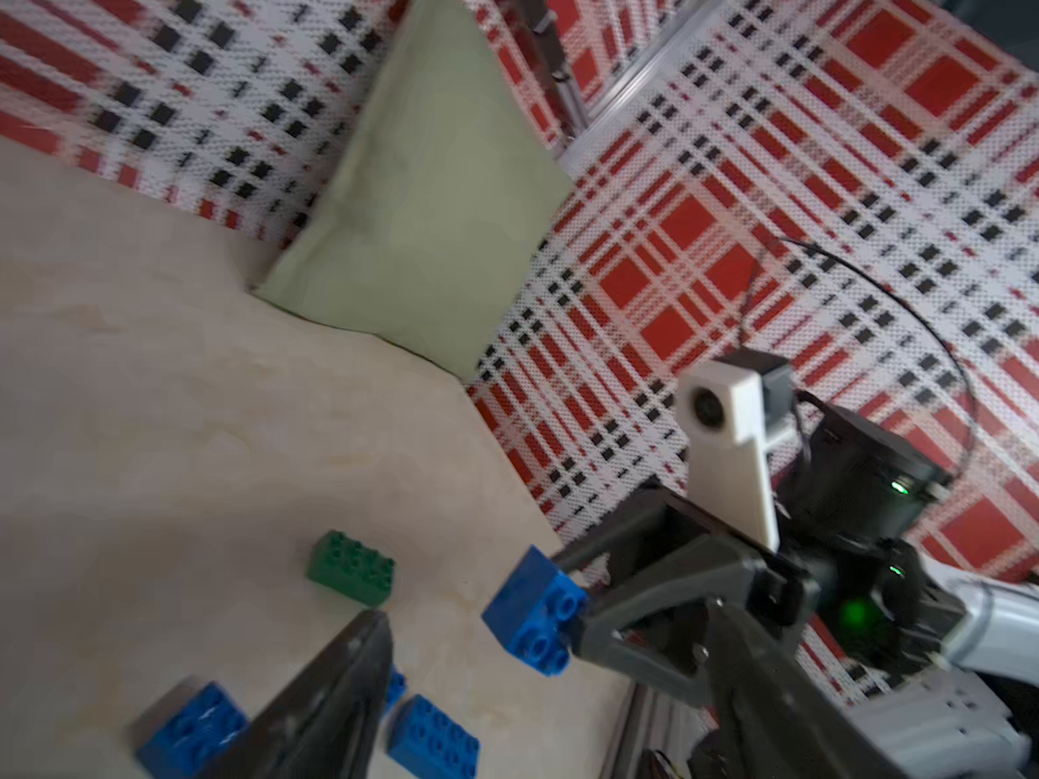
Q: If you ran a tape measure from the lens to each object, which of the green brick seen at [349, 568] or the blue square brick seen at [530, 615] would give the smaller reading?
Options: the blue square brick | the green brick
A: the blue square brick
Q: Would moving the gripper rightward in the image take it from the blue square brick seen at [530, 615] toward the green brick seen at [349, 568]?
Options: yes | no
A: no
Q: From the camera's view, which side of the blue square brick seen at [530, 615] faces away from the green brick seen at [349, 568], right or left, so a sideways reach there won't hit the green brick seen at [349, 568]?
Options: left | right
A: right
